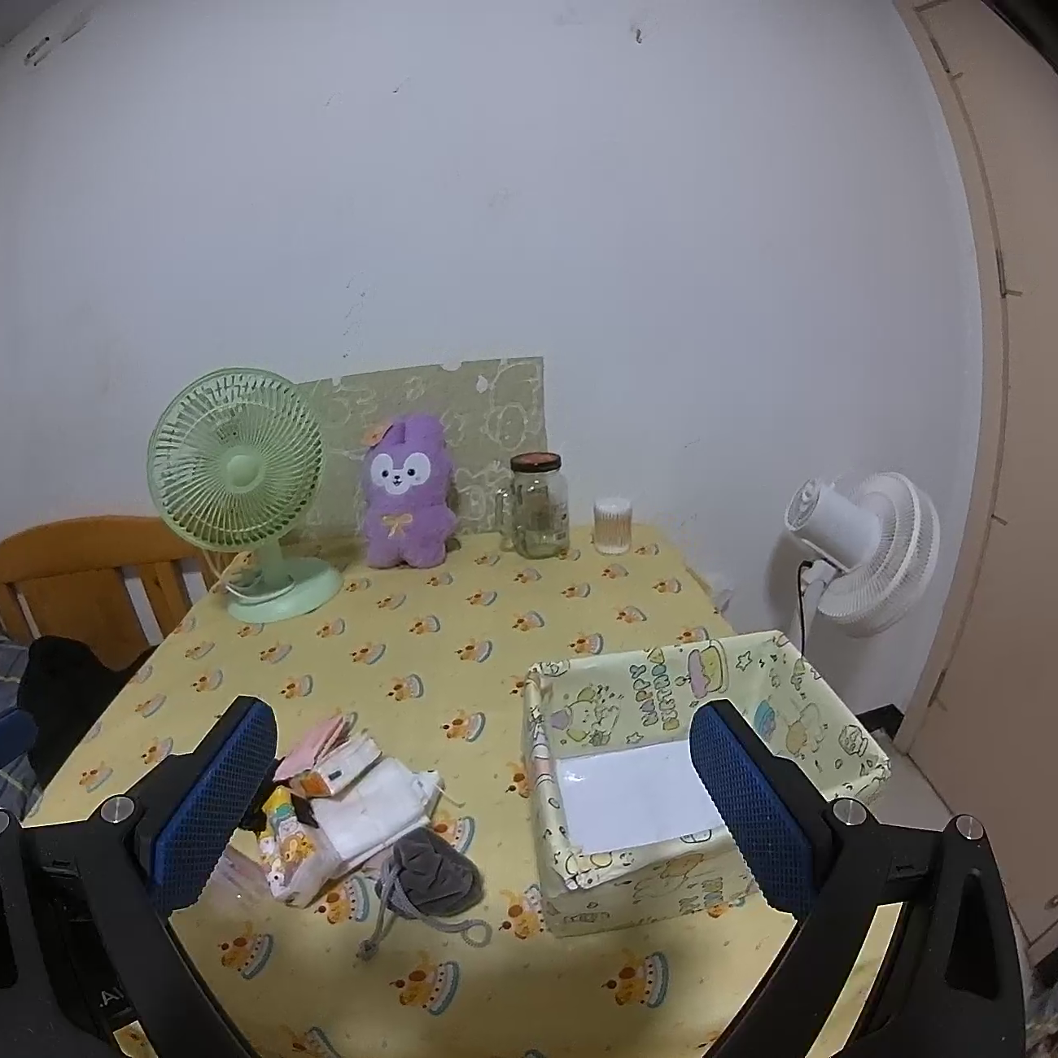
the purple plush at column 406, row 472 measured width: 4.8 inches
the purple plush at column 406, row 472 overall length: 8.9 inches
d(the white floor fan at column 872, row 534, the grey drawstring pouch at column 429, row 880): 31.3 inches
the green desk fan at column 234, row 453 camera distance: 19.3 inches
